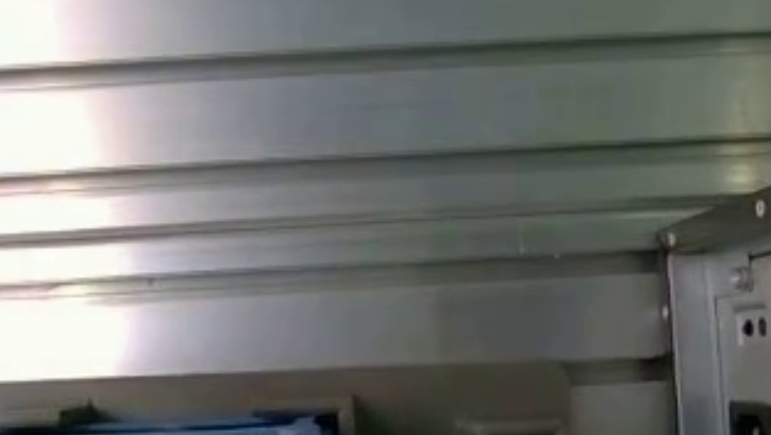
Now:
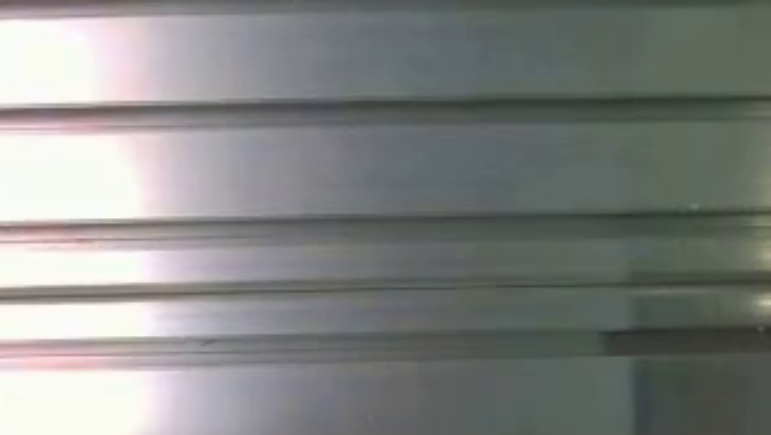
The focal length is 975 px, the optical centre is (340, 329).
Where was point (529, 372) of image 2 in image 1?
[344, 303]
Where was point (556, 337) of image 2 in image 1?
[369, 271]
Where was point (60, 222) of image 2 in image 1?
out of view
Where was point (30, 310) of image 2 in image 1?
out of view
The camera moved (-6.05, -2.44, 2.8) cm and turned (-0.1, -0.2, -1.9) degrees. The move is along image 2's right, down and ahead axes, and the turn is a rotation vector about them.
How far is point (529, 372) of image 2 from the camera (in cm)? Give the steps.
Match in image 1: (344, 303)
Lens distortion: small
With the camera's turn undone = (344, 303) rotated by (0.1, 0.2, 1.9) degrees = (348, 302)
Shift in x = 348 - 529 = -181 px
Pixels from centre = 348 - 340 = 8 px
Depth = (focal length * move right - pixels from centre * move ahead) / shift = (975 * (-6.05) - 8 * 2.8) / (-181) = (-5898.75 - 22.4) / (-181) = -5921.15 / (-181) = 32.7 cm
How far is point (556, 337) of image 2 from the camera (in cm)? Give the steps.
Match in image 1: (369, 271)
Lens distortion: small
With the camera's turn undone = (369, 271) rotated by (0.1, 0.2, 1.9) degrees = (374, 270)
Shift in x = 374 - 556 = -182 px
Pixels from centre = 374 - 340 = 34 px
Depth = (focal length * move right - pixels from centre * move ahead) / shift = (975 * (-6.05) - 34 * 2.8) / (-182) = (-5898.75 - 95.2) / (-182) = -5993.95 / (-182) = 32.9 cm
